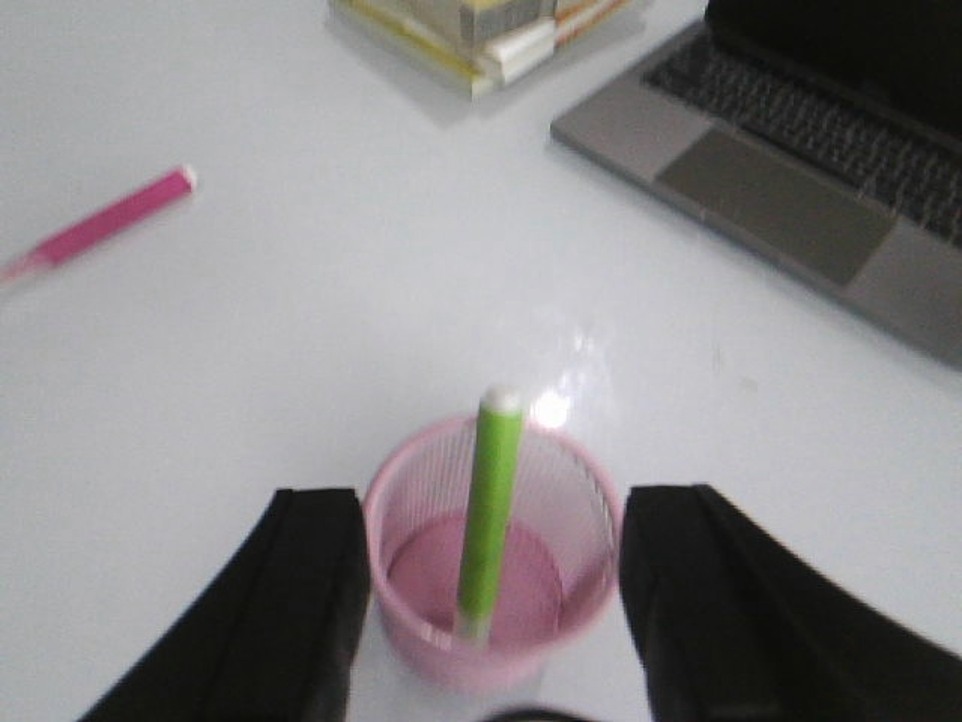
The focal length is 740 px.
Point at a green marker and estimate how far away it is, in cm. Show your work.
Position in the image: (499, 414)
Endpoints: (468, 512), (508, 518)
Apparent size = sqrt((508 - 468)^2 + (518 - 512)^2) = 40 px
Physical size: about 1.5 cm
Distance = focal length * physical size / apparent size = 740 * 1.5 / 40 = 27.8 cm
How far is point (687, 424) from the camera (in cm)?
39.1
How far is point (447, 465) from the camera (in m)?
0.288
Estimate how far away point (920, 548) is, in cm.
36.3
